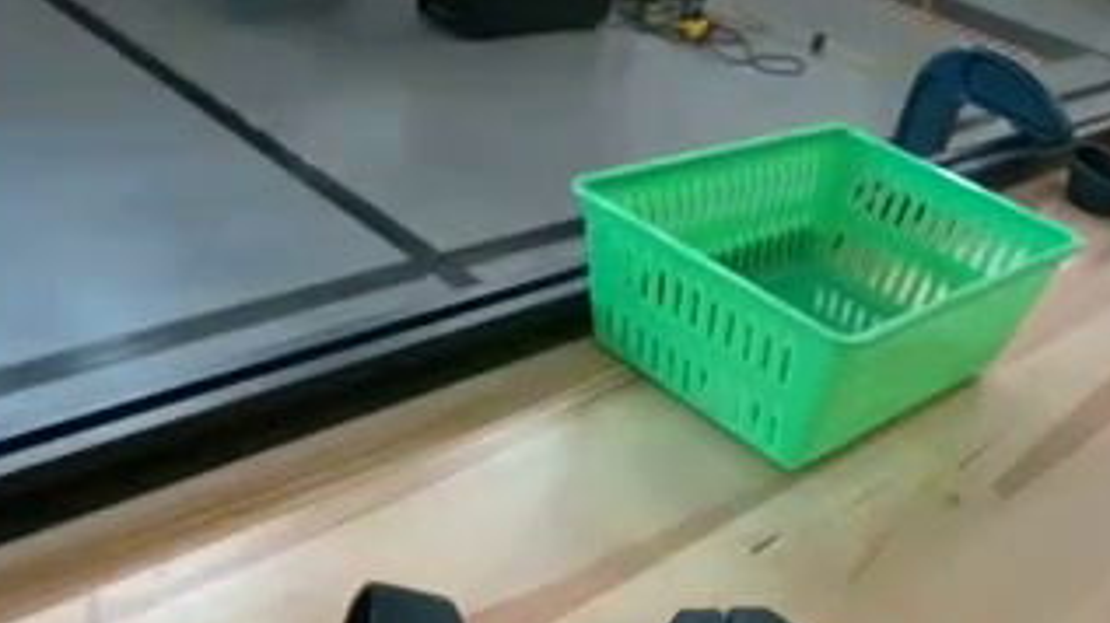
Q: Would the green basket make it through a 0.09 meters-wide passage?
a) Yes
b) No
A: b) No
